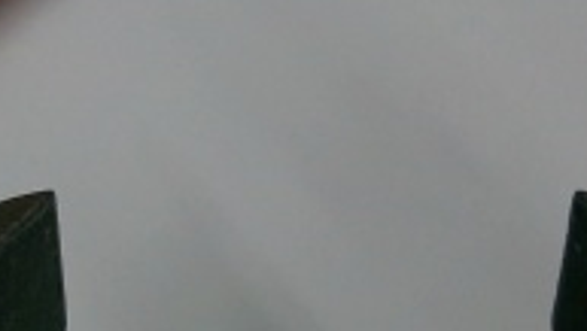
Query: How far away does point (436, 283) sit from the point where this was shot?
Result: 18.3 cm
Query: what depth is point (469, 293) at
Result: 18.5 cm
Query: How far into the scene is point (162, 302), counting from the camera?
Result: 16.3 cm
Query: If you stretched a string from point (375, 77) straight to point (214, 214), how long would it be?
Result: 7.3 cm
Query: What's the as-the-crow-flies distance from point (436, 283) to point (406, 44)?
Result: 8.5 cm
Query: What depth does the camera see point (214, 214) at?
Result: 17.8 cm
